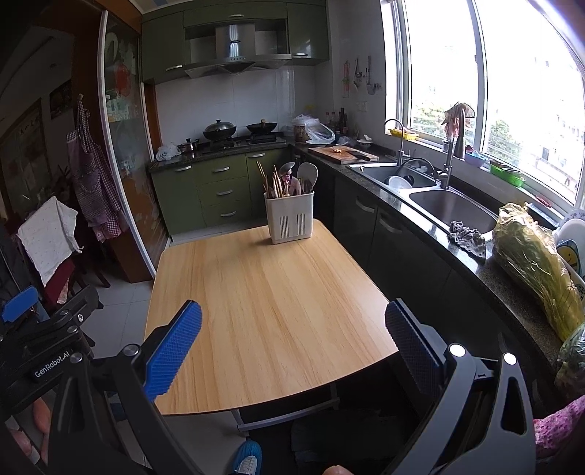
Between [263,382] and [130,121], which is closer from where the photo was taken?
[263,382]

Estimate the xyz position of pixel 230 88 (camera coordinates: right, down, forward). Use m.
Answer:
(-0.635, -1.611, 1.895)

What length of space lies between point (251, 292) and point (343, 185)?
769 mm

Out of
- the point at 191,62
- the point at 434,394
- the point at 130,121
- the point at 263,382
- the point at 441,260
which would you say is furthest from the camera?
the point at 191,62

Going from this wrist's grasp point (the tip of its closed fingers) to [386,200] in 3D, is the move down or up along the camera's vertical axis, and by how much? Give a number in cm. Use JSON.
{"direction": "up", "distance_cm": 19.3}

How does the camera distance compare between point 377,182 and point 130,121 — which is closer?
point 377,182

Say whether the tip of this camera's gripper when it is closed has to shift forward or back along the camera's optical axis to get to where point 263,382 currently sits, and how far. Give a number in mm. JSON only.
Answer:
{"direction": "forward", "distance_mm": 230}

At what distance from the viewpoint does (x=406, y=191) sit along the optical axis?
857mm

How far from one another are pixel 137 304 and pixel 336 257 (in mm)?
1595

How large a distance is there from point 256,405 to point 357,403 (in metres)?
0.795

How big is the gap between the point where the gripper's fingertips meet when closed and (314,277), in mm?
477

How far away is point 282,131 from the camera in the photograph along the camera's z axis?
2276 mm

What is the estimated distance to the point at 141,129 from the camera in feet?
4.913

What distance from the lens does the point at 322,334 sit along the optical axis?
44.8 cm

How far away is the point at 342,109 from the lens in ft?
5.788

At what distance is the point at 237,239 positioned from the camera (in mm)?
765

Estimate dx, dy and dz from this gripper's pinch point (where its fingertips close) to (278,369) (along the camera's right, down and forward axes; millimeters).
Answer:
(-25, 208, 252)

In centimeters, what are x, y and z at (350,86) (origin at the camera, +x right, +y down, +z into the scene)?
(53.3, -139.3, 161.3)

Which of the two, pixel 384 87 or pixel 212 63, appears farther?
pixel 212 63

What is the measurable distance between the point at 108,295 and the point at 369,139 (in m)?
2.570

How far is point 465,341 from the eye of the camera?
46.9 cm

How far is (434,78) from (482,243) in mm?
1261

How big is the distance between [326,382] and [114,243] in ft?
5.828

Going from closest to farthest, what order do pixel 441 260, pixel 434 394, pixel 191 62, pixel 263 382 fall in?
pixel 434 394 < pixel 263 382 < pixel 441 260 < pixel 191 62

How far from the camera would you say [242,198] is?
204.9 centimetres

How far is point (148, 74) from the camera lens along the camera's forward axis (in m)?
1.278

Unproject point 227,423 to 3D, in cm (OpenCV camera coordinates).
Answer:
(-30.4, 86.9, 78.5)
